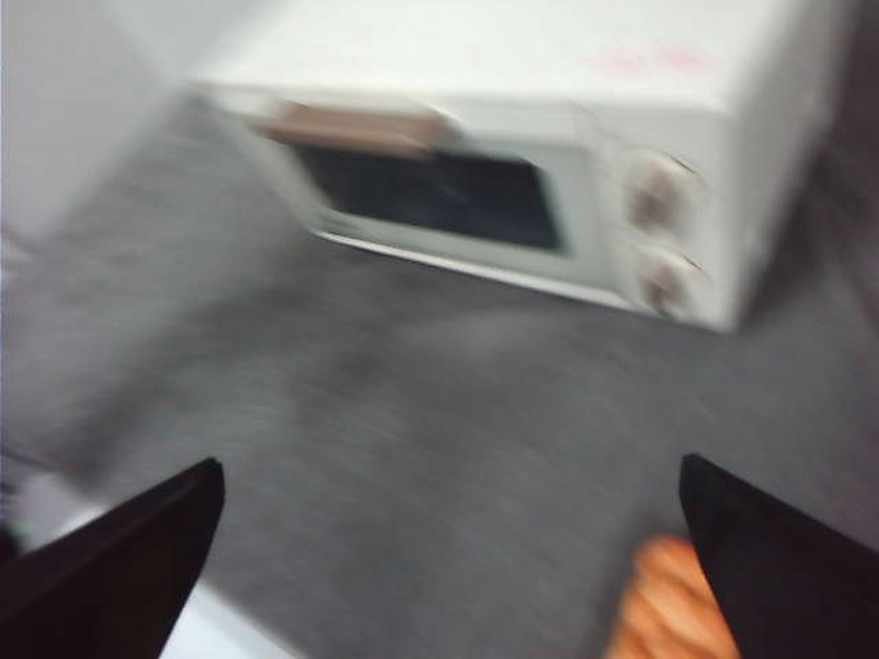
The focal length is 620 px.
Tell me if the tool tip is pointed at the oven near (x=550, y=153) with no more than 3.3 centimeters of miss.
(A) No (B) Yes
A
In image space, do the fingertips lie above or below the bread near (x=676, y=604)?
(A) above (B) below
A
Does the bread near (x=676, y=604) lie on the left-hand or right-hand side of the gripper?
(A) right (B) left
A
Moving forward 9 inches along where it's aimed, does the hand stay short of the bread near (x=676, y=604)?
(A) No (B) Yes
A
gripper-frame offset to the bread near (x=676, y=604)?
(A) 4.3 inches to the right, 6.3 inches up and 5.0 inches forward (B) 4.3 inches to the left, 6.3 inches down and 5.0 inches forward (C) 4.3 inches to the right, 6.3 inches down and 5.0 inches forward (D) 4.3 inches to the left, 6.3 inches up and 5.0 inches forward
C
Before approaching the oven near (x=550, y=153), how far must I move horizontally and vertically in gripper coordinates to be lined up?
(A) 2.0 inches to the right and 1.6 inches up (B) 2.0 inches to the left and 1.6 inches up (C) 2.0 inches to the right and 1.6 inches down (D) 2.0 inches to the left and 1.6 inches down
A
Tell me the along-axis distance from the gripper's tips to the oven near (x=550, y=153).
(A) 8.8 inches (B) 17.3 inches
A
